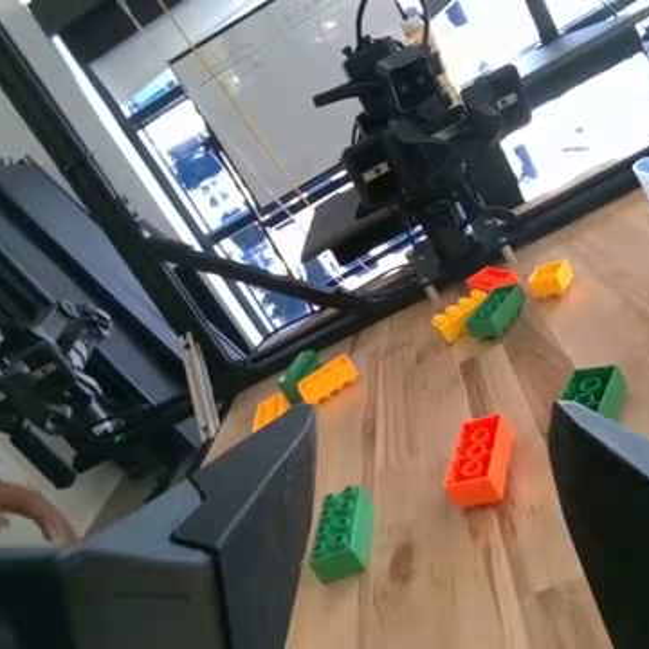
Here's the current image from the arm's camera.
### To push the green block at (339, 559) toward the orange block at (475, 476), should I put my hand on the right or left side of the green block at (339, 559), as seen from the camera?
Left.

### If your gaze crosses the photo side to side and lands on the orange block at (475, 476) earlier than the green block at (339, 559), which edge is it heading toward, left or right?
Left.

